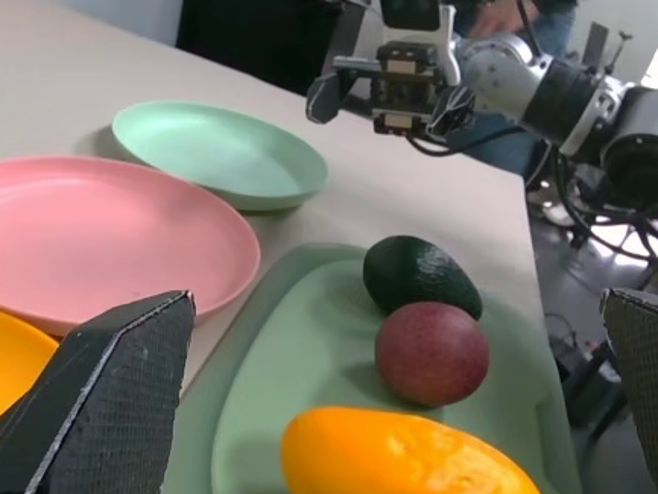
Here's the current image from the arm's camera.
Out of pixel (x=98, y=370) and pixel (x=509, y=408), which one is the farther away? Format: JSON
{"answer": "pixel (x=509, y=408)"}

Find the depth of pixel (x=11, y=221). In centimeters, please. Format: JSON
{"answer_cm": 37.2}

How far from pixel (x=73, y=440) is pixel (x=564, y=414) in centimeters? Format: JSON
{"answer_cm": 35.1}

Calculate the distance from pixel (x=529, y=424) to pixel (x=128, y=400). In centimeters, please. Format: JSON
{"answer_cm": 30.7}

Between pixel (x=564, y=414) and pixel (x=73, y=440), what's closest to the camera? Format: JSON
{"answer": "pixel (x=73, y=440)"}

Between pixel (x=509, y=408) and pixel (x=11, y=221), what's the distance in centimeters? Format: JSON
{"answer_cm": 32.1}

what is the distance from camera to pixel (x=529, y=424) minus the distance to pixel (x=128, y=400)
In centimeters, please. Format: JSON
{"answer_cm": 26.1}

